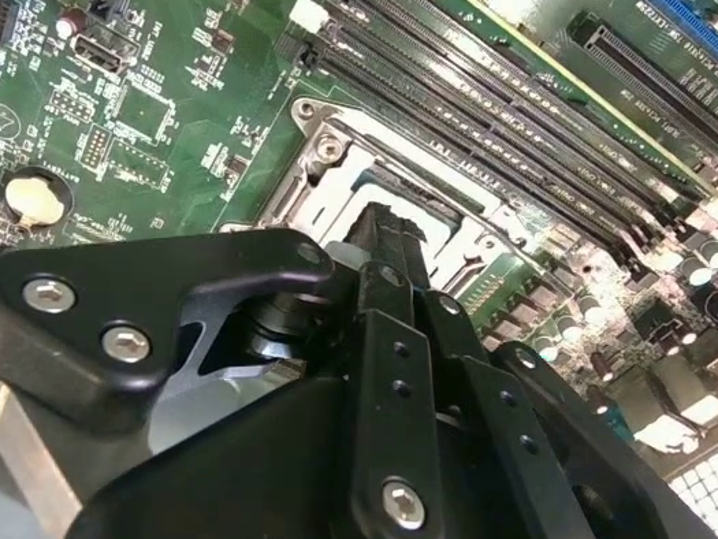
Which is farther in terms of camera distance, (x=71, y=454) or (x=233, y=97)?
(x=233, y=97)

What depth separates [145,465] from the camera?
0.201 ft

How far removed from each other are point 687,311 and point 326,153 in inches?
6.46

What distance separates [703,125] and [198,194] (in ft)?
0.557

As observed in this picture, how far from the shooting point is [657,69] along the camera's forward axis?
6.40 inches

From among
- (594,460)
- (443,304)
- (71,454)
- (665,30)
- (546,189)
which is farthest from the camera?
(546,189)

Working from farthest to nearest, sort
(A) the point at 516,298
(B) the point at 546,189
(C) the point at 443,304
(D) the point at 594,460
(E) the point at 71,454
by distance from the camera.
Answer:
(A) the point at 516,298 → (B) the point at 546,189 → (C) the point at 443,304 → (D) the point at 594,460 → (E) the point at 71,454

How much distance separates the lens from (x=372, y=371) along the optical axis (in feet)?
0.271

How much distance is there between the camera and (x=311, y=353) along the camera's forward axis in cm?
11.2

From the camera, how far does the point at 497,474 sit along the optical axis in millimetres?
78

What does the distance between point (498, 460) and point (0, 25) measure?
0.180 metres

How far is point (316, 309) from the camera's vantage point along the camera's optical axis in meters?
0.109

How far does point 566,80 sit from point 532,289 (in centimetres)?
9.4

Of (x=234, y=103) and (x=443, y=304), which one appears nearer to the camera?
(x=443, y=304)

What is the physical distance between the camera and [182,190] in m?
0.194

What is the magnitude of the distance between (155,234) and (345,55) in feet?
0.322

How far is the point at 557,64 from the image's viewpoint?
0.138 metres

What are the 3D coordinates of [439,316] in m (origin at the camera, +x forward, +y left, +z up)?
(0.118, -0.017, -0.010)

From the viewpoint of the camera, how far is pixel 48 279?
7.1 centimetres

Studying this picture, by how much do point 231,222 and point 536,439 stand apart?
145 millimetres

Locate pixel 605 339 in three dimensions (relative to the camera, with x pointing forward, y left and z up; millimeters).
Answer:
(238, -107, -31)

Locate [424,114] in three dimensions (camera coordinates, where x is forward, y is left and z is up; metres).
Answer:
(0.176, -0.021, 0.050)

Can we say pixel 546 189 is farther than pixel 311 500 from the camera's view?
Yes
